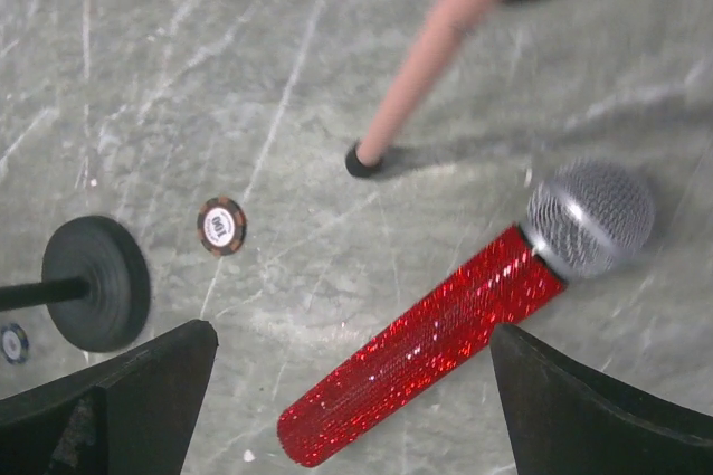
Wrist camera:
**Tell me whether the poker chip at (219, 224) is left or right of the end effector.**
Left.

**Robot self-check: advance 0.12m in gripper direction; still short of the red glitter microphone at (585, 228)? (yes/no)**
No.

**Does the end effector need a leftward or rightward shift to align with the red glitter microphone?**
Right.

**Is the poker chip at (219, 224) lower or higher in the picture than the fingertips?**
Higher.

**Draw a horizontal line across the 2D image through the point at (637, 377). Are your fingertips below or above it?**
Above.

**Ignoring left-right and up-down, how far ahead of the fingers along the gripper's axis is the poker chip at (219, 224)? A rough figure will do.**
Approx. 0.15m.

